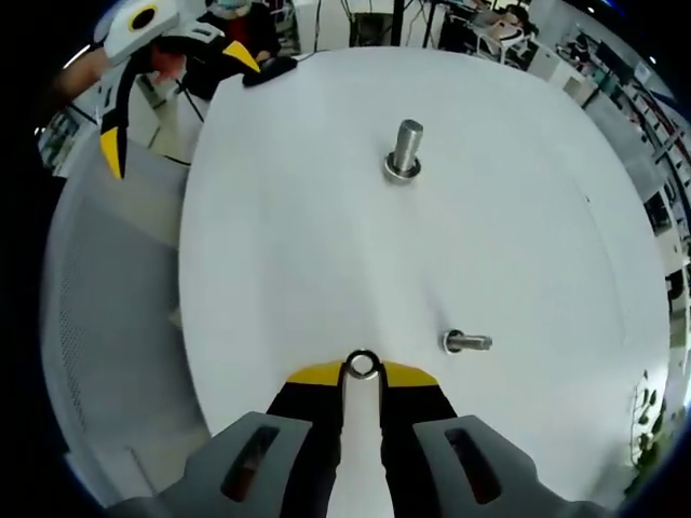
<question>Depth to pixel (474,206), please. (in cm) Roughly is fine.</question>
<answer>Around 20 centimeters.</answer>
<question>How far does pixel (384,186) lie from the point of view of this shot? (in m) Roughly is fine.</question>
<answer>Around 0.21 meters.</answer>
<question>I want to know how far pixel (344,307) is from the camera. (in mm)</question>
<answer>Around 177 millimeters.</answer>
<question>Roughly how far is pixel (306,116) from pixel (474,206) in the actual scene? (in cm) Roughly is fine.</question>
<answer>Around 23 centimeters.</answer>
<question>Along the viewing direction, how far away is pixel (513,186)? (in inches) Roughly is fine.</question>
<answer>Around 8 inches.</answer>
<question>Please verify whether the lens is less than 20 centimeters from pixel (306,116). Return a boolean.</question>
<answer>False</answer>
